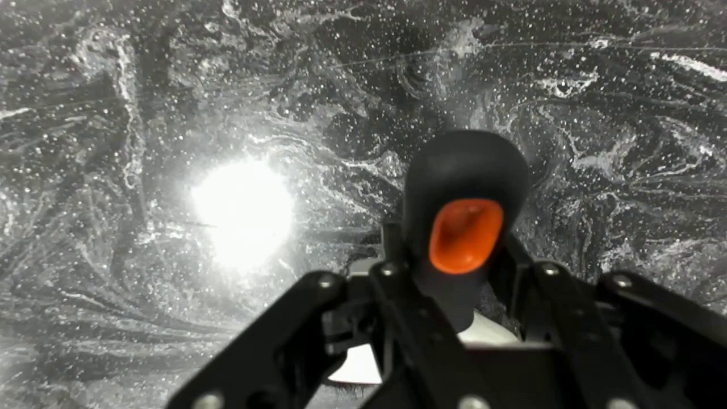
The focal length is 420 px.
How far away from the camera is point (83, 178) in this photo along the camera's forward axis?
28.6 cm

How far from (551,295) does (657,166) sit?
26.2 centimetres

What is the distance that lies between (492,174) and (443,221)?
22 millimetres

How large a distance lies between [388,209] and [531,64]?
13.8 cm

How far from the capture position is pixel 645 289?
0.115 metres

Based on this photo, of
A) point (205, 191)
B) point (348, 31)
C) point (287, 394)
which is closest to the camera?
point (287, 394)

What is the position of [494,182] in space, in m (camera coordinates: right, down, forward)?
(0.039, -0.007, 0.128)

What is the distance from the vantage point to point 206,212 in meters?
0.298

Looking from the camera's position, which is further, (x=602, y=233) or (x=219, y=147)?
(x=602, y=233)

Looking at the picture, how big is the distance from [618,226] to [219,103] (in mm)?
304

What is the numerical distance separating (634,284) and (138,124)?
288 mm

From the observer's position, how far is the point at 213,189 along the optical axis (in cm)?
29.3

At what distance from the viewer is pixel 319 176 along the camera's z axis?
11.58 inches

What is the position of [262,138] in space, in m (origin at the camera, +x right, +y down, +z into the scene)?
(-0.071, -0.046, 0.284)

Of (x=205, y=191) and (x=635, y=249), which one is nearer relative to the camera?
(x=205, y=191)

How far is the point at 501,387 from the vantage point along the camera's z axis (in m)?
0.084

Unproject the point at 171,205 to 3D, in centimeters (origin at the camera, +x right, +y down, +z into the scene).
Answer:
(-13.8, 0.0, 29.5)

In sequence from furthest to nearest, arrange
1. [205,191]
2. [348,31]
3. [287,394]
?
[205,191] > [348,31] > [287,394]

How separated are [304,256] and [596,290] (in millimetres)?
220

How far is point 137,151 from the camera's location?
282 millimetres

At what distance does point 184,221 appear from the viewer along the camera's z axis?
0.980 ft

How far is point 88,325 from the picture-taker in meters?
0.319

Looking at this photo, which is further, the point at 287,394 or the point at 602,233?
the point at 602,233
